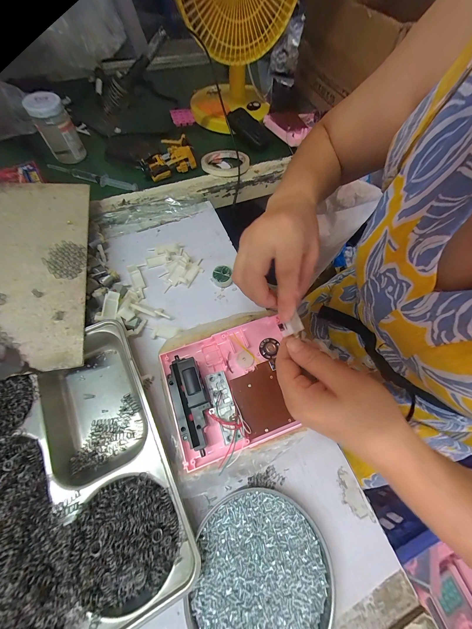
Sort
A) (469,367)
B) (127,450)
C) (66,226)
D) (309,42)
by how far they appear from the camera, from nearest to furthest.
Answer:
(469,367)
(127,450)
(66,226)
(309,42)

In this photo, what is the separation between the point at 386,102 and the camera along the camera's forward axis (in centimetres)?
23.7

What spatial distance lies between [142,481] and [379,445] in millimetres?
220

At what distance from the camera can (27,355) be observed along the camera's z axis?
0.880 ft

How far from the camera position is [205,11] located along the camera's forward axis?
0.399 meters

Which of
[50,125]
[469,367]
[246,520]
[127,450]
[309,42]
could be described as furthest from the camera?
[309,42]

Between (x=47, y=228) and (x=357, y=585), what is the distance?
56.8 cm

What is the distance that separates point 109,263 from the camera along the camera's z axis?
388 millimetres

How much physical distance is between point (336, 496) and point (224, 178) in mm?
539

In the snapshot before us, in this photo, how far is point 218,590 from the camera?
0.214 m

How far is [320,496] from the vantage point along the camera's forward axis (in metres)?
0.264

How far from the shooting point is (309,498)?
0.262 metres

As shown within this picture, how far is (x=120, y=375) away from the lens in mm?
307

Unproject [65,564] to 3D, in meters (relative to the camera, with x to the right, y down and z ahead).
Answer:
(-0.141, 0.207, 0.193)

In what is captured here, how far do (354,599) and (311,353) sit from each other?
0.253m

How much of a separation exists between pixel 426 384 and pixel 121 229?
49.4 centimetres

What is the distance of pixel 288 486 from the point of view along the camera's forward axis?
0.266 meters

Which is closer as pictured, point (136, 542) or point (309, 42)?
point (136, 542)

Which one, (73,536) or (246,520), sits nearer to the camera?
(73,536)

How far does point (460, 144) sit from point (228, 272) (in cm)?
27.2

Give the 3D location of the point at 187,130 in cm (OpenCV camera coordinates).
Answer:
(-11.9, -45.2, 57.2)

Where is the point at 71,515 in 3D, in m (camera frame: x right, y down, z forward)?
(-0.152, 0.186, 0.216)

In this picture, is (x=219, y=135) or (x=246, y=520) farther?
(x=219, y=135)
